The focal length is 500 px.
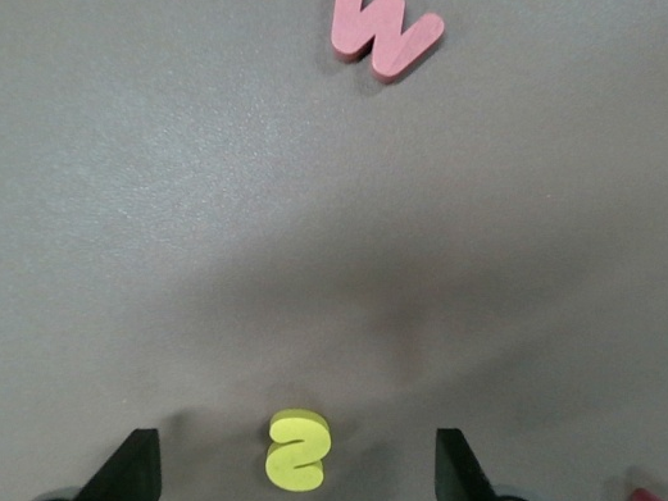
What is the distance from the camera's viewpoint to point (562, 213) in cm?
16.4

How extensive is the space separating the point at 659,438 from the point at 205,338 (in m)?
0.160

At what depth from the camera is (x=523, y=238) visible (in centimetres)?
16.4

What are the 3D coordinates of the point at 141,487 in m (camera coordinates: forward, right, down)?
(0.136, -0.053, 0.066)

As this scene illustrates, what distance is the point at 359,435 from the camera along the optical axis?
16.6 cm

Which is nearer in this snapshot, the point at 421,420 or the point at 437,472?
the point at 437,472

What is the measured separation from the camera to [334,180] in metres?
0.160

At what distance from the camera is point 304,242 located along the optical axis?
16.1 centimetres

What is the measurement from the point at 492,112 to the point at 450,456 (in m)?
0.106

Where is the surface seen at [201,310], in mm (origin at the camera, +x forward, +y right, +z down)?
(161, -43, 20)

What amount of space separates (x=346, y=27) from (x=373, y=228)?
6.2 cm

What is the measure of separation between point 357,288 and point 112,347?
0.082m

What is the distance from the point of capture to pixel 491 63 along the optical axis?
159mm

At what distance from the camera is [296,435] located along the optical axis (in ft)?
0.517

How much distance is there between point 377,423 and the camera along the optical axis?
16.6cm

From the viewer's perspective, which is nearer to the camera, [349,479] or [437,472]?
[437,472]

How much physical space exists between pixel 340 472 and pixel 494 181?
0.360 feet

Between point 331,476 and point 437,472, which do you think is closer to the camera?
point 437,472

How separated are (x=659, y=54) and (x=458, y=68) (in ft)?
0.219

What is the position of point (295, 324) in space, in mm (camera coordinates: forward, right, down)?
(162, -13, 24)

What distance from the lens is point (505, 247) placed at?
0.164 metres
